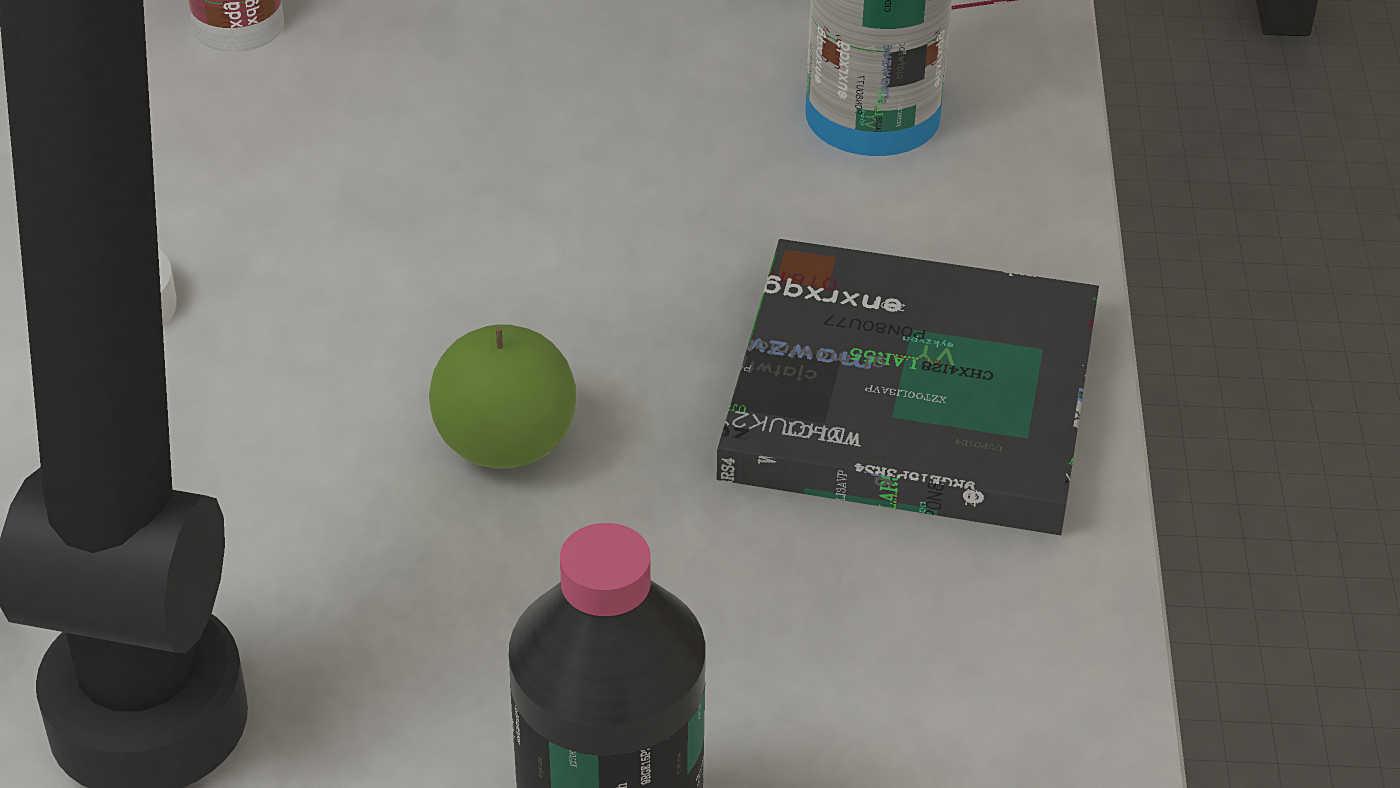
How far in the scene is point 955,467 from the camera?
1053mm

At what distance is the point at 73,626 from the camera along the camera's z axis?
2.941 ft

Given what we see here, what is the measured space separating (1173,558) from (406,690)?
1.202 metres

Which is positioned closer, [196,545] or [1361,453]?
[196,545]

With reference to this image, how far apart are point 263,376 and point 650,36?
30.7 cm

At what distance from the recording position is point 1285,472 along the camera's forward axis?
84.76 inches

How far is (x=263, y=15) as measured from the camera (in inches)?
50.48

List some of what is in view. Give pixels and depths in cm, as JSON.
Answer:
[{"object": "box", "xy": [912, 386], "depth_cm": 108.8}]

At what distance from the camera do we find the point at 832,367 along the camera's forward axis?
43.13 inches

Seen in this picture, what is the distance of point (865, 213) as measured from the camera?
3.946ft

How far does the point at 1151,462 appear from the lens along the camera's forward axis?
2160 mm

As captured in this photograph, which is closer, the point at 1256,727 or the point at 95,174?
the point at 95,174

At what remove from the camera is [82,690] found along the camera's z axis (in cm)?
94.3

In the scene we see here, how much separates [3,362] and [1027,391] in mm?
452

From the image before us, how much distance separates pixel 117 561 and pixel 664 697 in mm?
199

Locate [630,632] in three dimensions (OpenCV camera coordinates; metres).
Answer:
(-0.023, 0.079, 0.837)

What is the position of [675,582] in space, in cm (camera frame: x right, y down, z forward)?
(-1.0, 7.7, 103.2)

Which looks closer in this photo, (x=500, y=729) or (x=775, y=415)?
(x=500, y=729)
